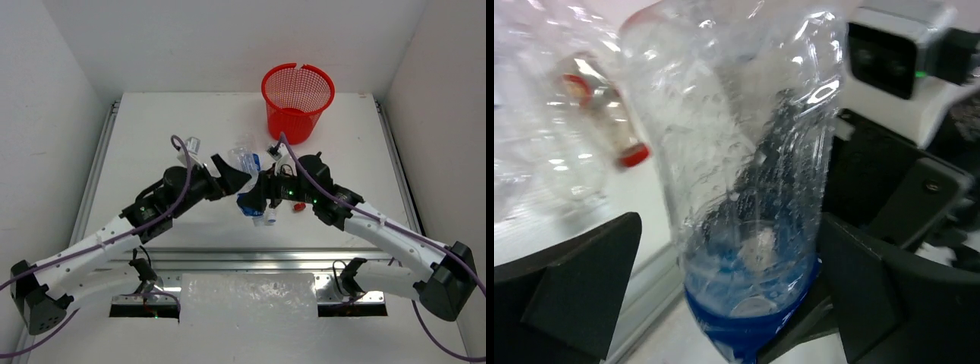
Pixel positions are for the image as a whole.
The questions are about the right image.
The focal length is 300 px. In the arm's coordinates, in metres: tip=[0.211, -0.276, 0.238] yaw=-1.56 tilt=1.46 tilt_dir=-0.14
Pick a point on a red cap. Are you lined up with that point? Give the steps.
Red cap: pixel (634, 155)
Where the gripper would land if it went straight down: (525, 276)
Error right in the picture ≈ 0.071 m
Error up in the picture ≈ 0.163 m
Picture right, in the arm's axes = (cos(yaw), sin(yaw)) = (cos(-1.56), sin(-1.56)) = (0.011, -1.000)
Picture up, in the arm's axes = (-sin(yaw), cos(yaw)) = (1.000, 0.011)
Move = error right · picture right + error up · picture up = 0.071 · (0.011, -1.000) + 0.163 · (1.000, 0.011) = (0.164, -0.069) m
Goal = tip + move = (0.211, -0.276) + (0.164, -0.069) = (0.375, -0.345) m
Length of the move = √(0.164² + (-0.069)²) = 0.178 m
Lined up (within 0.02 m)? 0.178 ≥ 0.02, so no
